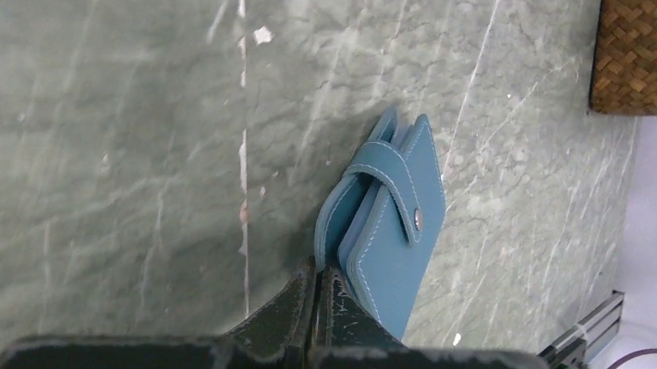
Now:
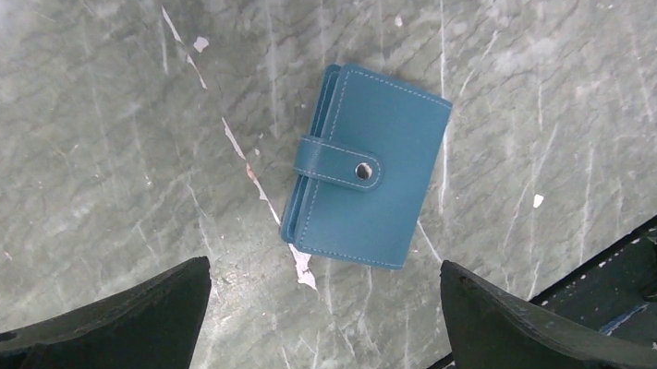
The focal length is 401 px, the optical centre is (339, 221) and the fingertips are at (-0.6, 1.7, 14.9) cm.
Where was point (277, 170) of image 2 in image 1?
[274, 223]
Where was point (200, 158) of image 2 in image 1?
[193, 166]
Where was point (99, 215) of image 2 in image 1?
out of view
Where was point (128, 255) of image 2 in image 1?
out of view
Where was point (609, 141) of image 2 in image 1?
[506, 301]
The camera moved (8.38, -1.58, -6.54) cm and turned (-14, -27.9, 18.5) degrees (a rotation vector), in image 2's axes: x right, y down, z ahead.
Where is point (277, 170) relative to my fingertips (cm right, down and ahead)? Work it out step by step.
Match in image 1: (274, 223)
Lens distortion: small
Corrected for the turn = (274, 223) rotated by (14, 27.9, -18.5) degrees = (460, 110)
Parallax in x = 460 − 277 = 183 px
Pixels from centre = 460 − 339 = 121 px
Depth = (focal length × move right − pixels from centre × move ahead) ÷ parallax = (401 × 8.38 − 121 × (-6.54)) ÷ 183 = (3360.38 − (-791.34)) ÷ 183 = 4151.72 ÷ 183 = 22.7 cm
Right of the camera = (x − centre x) × depth ÷ focal length = (277 − 339) × 22.7 ÷ 401 = -3.5 cm
Down from the camera = (y − centre y) × depth ÷ focal length = (170 − 221) × 22.7 ÷ 401 = -2.9 cm
From the fingertips = (right, down, depth) − fingertips = (-3.5, -2.9, 22.7) − (-0.6, 1.7, 14.9) = (-2.9, -4.6, 7.8) cm
Between the fingers? no
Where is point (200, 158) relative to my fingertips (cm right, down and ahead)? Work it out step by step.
Match in image 1: (193, 166)
Lens distortion: small
Corrected for the turn = (193, 166) rotated by (14, 27.9, -18.5) degrees = (364, 86)
Parallax in x = 364 − 200 = 164 px
Pixels from centre = 364 − 339 = 25 px
Depth = (focal length × move right − pixels from centre × move ahead) ÷ parallax = (401 × 8.38 − 25 × (-6.54)) ÷ 164 = (3360.38 − (-163.5)) ÷ 164 = 3523.88 ÷ 164 = 21.5 cm
Right of the camera = (x − centre x) × depth ÷ focal length = (200 − 339) × 21.5 ÷ 401 = -7.5 cm
Down from the camera = (y − centre y) × depth ÷ focal length = (158 − 221) × 21.5 ÷ 401 = -3.4 cm
From the fingertips = (right, down, depth) − fingertips = (-7.5, -3.4, 21.5) − (-0.6, 1.7, 14.9) = (-6.9, -5.1, 6.6) cm
Between the fingers? no
